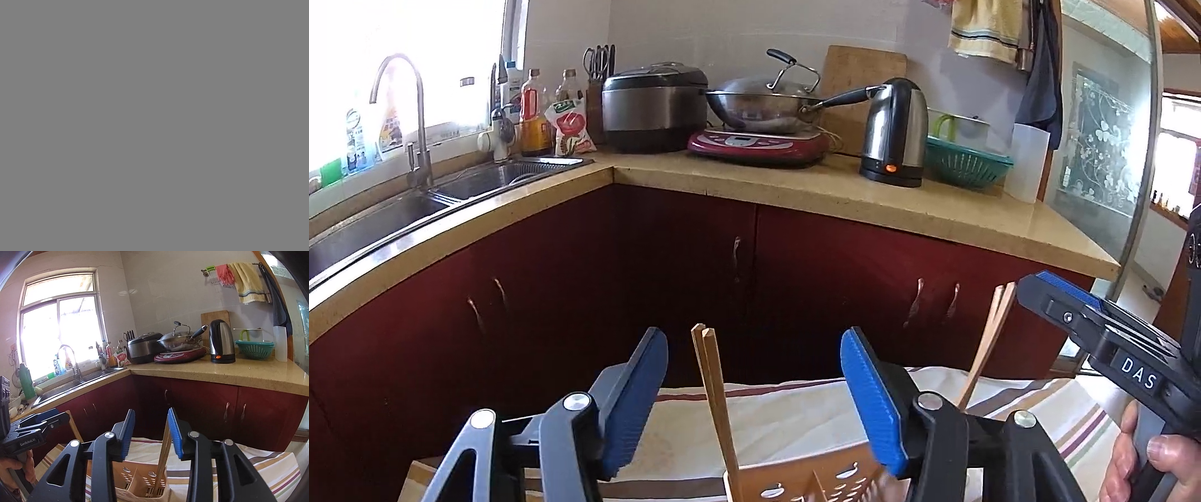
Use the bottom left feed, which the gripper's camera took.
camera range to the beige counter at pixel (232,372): 38.0 cm.
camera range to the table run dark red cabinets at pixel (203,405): 50.6 cm.
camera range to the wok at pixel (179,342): 71.6 cm.
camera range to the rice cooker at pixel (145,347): 90.0 cm.
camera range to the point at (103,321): 121.4 cm.
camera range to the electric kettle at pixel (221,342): 47.9 cm.
